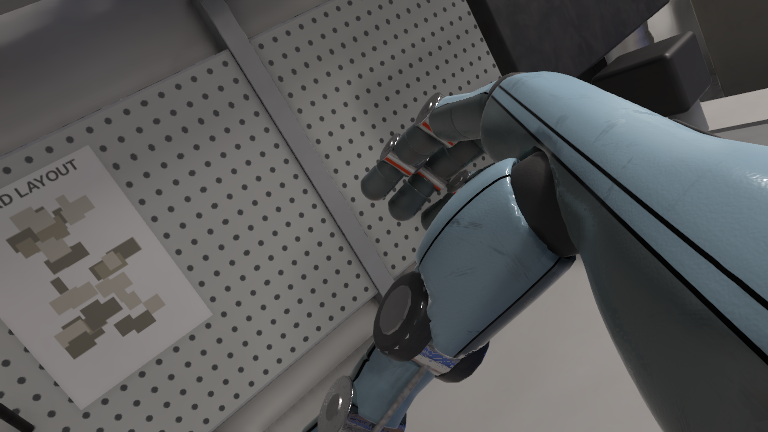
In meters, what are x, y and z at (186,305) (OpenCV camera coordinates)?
(-0.287, 0.130, 0.710)

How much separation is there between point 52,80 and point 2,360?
0.372m

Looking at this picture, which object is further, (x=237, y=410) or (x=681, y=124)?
(x=237, y=410)

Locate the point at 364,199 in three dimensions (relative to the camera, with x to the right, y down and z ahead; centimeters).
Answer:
(-3.4, -2.9, 85.4)

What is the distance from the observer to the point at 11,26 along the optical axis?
25.58 inches

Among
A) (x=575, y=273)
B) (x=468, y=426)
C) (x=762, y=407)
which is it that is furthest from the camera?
(x=575, y=273)

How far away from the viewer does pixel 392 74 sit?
0.887 meters

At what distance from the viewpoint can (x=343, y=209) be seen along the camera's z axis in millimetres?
829

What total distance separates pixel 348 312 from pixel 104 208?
0.403m

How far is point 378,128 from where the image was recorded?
87.1 centimetres

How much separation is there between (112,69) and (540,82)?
74.4 centimetres

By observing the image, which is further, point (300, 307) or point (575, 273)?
point (300, 307)

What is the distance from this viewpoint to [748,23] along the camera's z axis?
109.1 cm

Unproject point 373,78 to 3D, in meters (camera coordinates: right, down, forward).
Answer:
(-0.019, -0.245, 0.868)

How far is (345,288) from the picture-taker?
0.833 m

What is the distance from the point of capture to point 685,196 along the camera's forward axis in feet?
0.221

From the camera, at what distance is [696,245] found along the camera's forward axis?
6.2cm

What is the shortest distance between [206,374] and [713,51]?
1.311m

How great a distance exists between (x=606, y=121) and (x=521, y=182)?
0.81 inches

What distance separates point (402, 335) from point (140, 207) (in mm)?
665

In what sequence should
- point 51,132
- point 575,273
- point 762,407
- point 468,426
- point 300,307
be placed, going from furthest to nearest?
point 300,307, point 575,273, point 51,132, point 468,426, point 762,407

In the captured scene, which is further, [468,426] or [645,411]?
[468,426]

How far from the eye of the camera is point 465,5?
38.26 inches
